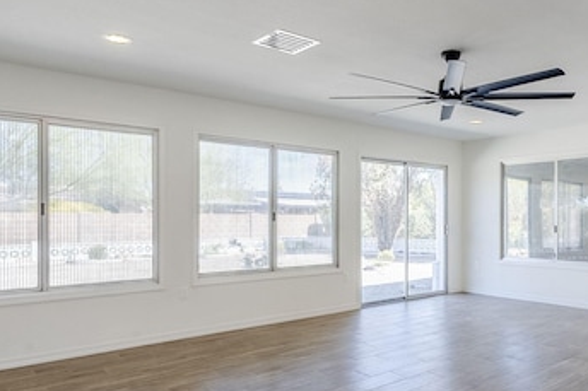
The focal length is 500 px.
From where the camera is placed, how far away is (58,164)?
529cm

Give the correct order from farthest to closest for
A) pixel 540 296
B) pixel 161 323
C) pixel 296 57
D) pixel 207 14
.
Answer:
pixel 540 296 > pixel 161 323 > pixel 296 57 > pixel 207 14

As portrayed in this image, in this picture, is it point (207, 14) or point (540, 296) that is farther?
point (540, 296)

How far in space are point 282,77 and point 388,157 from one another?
294cm

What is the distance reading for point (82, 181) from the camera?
17.7 feet

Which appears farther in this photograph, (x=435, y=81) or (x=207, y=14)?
(x=435, y=81)

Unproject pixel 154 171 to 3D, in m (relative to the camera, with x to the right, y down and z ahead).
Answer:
(-1.42, -0.24, 5.75)

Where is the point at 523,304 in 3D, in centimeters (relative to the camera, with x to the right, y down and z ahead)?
(340, 162, 685)

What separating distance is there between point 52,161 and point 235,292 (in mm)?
2291

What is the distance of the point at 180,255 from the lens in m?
5.80

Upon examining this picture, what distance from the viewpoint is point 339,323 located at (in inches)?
242

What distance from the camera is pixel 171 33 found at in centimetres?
400

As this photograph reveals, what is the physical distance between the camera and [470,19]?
3.24 m

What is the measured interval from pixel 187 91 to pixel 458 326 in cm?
409

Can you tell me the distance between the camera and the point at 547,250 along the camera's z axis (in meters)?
7.06

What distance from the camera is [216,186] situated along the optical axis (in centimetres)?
614

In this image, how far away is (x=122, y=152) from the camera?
221 inches

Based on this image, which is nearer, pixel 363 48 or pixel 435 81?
pixel 363 48

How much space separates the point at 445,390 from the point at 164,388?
2.16 meters

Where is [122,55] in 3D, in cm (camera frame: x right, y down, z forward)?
(-138, -116, 463)

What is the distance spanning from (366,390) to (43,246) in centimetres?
332

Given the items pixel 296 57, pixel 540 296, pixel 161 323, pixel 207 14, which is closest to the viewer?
pixel 207 14

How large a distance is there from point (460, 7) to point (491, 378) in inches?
111
